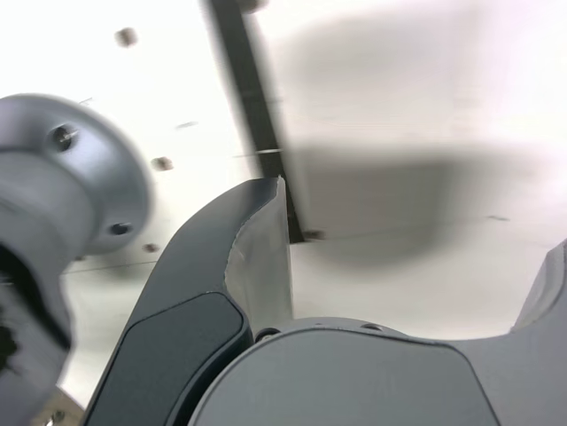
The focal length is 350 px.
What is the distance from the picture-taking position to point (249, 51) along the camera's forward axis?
0.16 m

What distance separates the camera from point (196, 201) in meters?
0.21

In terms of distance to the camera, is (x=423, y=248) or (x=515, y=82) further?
(x=423, y=248)

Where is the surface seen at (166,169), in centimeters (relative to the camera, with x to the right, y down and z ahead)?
(-6.7, -2.6, 20.3)

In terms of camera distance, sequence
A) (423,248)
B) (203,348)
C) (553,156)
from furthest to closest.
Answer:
1. (423,248)
2. (553,156)
3. (203,348)

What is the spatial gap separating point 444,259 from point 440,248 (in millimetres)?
11

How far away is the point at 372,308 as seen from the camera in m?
0.27

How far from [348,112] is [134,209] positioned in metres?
0.14

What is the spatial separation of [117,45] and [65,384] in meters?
0.37

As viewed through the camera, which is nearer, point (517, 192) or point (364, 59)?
point (364, 59)

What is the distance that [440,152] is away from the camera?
187mm

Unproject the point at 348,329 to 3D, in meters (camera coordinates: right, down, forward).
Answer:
(0.012, 0.021, 0.061)

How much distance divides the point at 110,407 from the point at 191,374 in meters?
0.01

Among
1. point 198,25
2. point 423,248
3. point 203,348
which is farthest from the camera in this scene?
point 423,248

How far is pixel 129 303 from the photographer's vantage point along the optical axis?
28.0 cm

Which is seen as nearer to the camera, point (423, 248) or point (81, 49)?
point (81, 49)

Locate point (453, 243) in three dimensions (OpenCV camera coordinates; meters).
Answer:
(0.112, 0.020, 0.223)

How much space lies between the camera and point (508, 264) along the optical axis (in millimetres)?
231

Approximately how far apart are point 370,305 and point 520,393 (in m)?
0.22

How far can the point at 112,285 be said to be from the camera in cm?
26.7

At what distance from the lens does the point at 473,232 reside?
21.7 cm

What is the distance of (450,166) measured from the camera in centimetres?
19.1

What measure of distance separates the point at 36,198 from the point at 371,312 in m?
0.23
